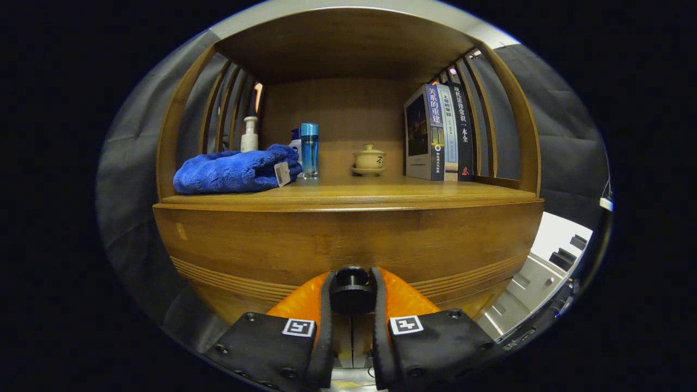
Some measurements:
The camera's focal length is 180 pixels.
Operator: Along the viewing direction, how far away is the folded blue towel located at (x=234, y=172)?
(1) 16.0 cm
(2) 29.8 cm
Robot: 1
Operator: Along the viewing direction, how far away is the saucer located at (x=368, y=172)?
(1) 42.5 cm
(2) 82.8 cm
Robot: 1
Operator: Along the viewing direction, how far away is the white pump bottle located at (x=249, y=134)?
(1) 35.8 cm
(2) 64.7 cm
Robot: 1
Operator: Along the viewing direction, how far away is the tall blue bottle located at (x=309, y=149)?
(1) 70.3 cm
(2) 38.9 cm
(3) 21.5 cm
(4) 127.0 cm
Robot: 2
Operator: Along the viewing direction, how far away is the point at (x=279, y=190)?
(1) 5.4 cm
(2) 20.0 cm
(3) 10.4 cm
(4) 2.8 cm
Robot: 2
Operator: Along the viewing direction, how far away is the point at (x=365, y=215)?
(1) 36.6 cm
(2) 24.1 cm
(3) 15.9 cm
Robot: 3
